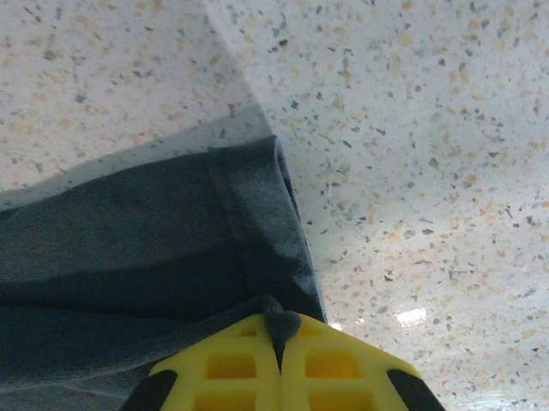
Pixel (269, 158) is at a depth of 108 mm.
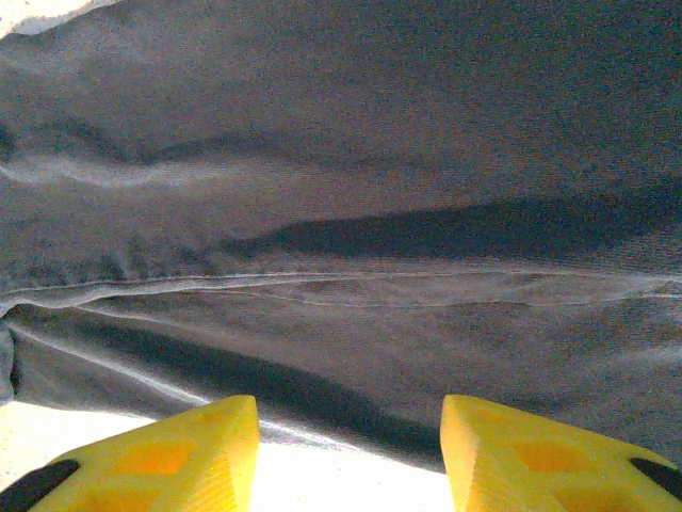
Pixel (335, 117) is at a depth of 164 mm.
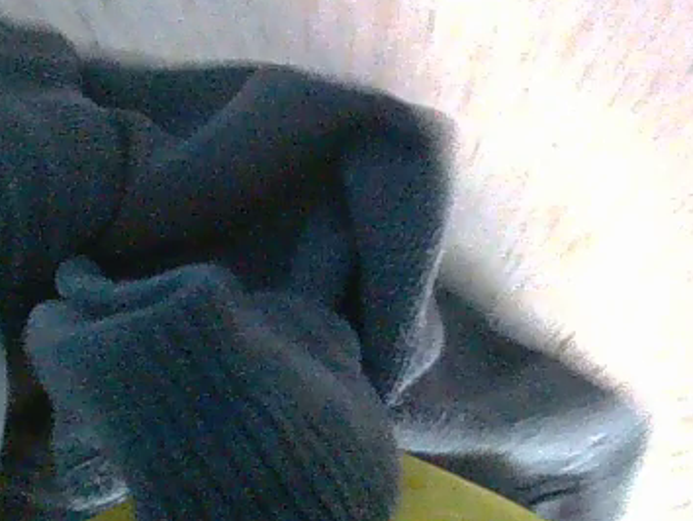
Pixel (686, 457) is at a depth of 226 mm.
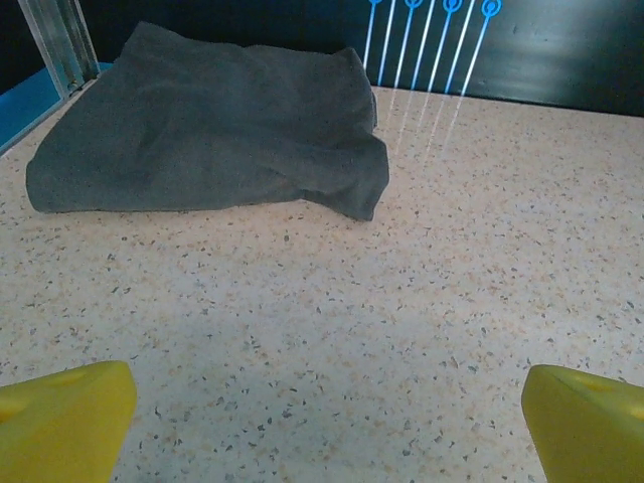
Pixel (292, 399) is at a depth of 177 mm.
